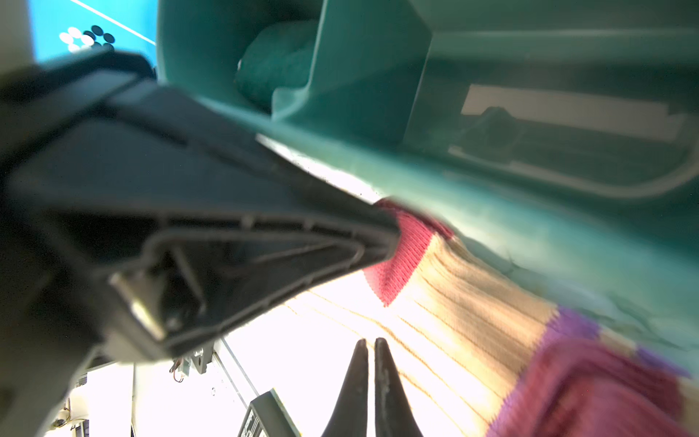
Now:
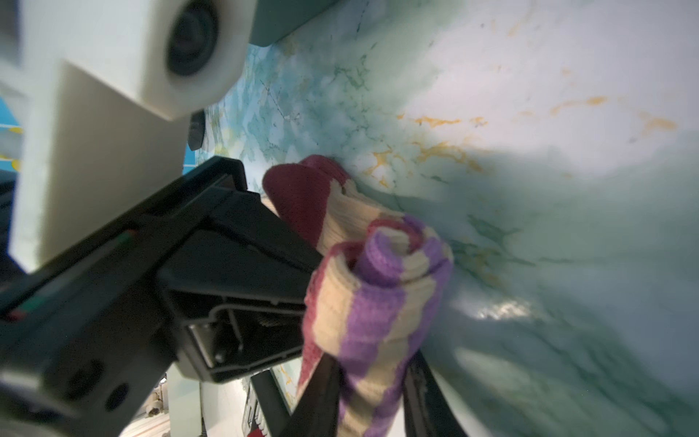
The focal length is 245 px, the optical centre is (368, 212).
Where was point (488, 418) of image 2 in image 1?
out of view
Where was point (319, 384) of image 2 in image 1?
on the gripper
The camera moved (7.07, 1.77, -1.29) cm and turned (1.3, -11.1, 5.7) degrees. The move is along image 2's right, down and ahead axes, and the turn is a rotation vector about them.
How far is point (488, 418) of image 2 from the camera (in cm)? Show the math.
In image 1: out of view, so can't triangulate
Estimated depth ≈ 8.2 cm
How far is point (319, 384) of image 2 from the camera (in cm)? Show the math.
In image 1: it moves with the camera, so can't triangulate
Estimated depth ≈ 6.8 cm
